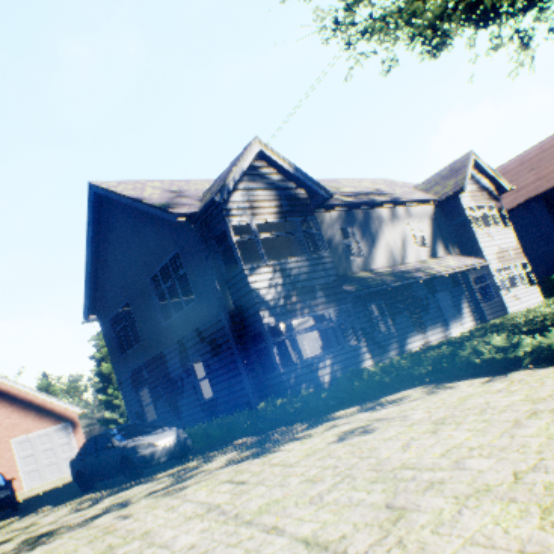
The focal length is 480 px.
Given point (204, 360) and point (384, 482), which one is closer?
point (384, 482)

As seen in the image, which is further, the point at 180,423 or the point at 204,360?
the point at 180,423

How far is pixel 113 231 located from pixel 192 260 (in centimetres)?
604

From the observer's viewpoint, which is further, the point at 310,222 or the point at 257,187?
the point at 310,222

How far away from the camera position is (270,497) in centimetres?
618

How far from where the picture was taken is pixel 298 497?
590 cm

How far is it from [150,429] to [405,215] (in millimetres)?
16291

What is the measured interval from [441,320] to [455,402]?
47.8 feet

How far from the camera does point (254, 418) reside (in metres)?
14.3

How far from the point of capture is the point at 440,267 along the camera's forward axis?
894 inches

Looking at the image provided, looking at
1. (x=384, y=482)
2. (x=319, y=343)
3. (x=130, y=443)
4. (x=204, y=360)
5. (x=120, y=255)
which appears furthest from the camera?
(x=319, y=343)

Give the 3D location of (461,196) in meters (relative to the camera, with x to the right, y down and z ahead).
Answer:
(9.21, -3.87, 26.17)

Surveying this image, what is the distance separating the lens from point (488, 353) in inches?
443

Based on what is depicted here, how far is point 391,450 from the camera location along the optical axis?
695 centimetres

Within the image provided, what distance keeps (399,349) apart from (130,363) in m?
11.8

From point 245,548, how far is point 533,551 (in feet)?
8.67

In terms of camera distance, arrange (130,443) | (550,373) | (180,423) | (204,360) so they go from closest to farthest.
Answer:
(550,373)
(130,443)
(204,360)
(180,423)

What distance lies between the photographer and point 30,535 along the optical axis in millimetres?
8694

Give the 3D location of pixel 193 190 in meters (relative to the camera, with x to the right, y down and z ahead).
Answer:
(-3.61, -3.53, 20.82)

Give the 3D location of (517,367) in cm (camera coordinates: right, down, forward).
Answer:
(512, 202, 1074)

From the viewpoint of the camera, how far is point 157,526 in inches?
242

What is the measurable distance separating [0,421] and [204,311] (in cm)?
1805

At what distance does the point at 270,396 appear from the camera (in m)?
15.2
